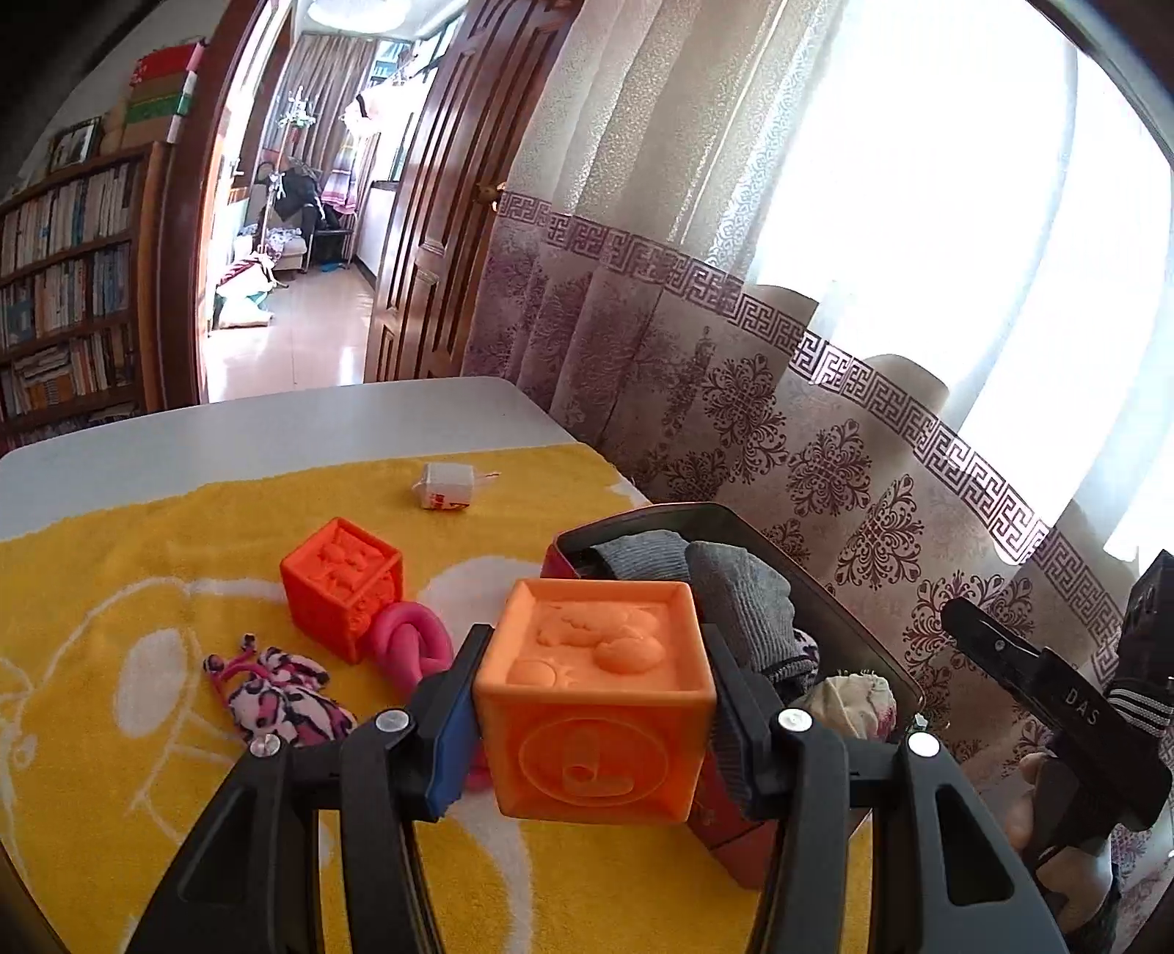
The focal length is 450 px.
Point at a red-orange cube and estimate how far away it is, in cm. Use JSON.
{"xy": [342, 580], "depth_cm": 21.0}
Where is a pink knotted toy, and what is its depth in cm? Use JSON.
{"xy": [412, 646], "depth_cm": 22.2}
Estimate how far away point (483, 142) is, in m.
0.806
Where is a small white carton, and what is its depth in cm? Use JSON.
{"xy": [448, 486], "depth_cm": 33.7}
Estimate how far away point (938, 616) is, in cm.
34.7
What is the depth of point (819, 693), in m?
0.262
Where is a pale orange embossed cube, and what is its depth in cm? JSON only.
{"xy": [595, 734], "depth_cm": 8.8}
